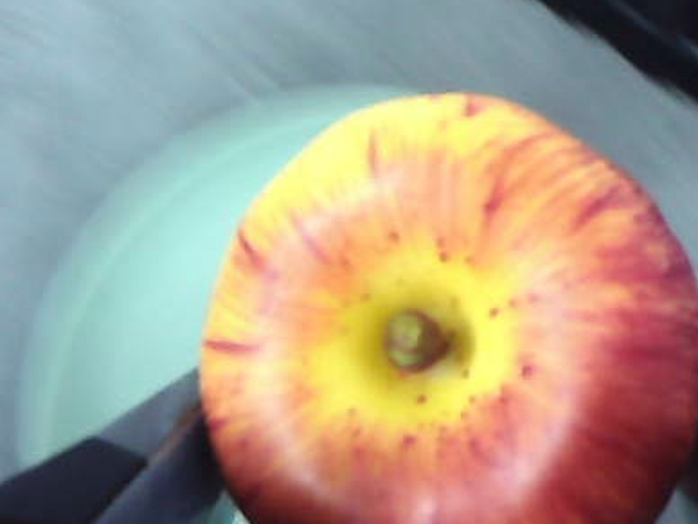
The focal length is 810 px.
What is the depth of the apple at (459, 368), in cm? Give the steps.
Physical size ≈ 7.1 cm
Edge pixels: (237, 229), (667, 498)
Size in pixels = √((667 - 237)² + (498 - 229)²) = 507 px
Distance = focal length × physical size / size in pixels = 810 × 7.1 / 507 = 11.3 cm
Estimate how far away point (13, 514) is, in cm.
8.8
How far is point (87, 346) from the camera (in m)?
0.305
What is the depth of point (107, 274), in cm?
31.9
